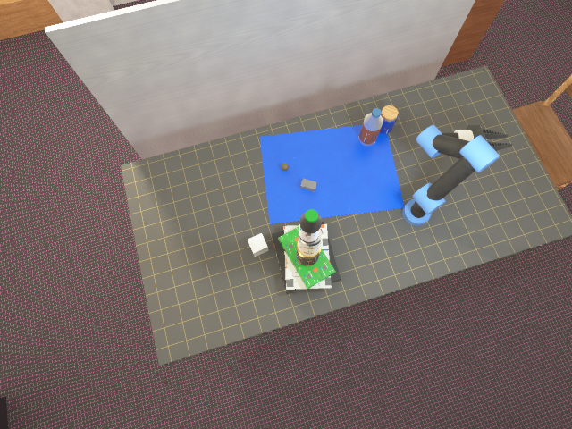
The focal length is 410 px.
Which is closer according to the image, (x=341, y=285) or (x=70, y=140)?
(x=341, y=285)

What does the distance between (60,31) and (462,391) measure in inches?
89.59

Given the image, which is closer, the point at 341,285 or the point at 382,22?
the point at 341,285

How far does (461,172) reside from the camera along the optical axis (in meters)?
1.162

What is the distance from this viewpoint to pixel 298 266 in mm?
1317

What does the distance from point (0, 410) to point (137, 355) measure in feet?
2.224

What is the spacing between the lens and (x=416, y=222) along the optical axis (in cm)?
140.3

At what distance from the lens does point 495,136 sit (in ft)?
4.210

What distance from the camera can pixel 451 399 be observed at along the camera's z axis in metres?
2.050

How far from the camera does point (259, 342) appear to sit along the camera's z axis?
215.0cm

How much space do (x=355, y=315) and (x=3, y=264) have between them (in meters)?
1.981

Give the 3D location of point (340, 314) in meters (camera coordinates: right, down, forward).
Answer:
(0.289, 0.533, 2.192)

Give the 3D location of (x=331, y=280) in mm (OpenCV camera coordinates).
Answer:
(148, 215, 1339)

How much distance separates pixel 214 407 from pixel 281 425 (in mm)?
347

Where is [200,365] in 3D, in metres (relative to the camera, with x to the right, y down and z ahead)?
(-0.441, 0.783, 2.116)

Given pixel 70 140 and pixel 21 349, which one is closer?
pixel 21 349

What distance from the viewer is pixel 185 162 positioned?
1.526m

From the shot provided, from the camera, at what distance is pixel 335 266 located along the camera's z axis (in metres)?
1.353

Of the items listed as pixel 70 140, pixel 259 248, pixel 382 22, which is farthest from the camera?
pixel 70 140

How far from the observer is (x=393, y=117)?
145.6cm

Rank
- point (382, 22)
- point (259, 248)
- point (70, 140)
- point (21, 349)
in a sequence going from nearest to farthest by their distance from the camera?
point (259, 248) → point (382, 22) → point (21, 349) → point (70, 140)

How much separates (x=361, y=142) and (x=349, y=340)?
1115 mm

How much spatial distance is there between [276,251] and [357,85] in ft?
3.246
